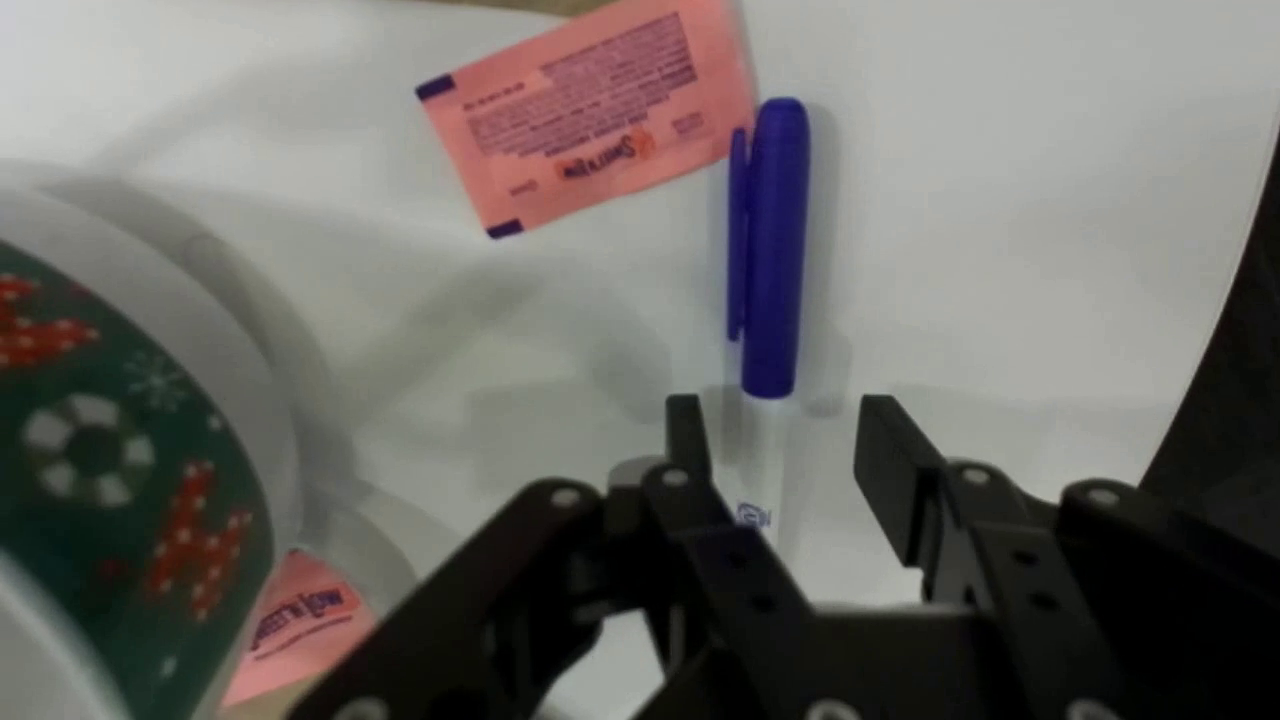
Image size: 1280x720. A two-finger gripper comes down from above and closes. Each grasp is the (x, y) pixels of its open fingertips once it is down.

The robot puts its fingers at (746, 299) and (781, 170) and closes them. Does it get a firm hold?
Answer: No

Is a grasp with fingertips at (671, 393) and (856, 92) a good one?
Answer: No

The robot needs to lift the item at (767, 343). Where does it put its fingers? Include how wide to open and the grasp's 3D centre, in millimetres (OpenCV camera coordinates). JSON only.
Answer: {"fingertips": [[763, 418], [765, 48]], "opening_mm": 83, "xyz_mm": [26, -24, 160]}

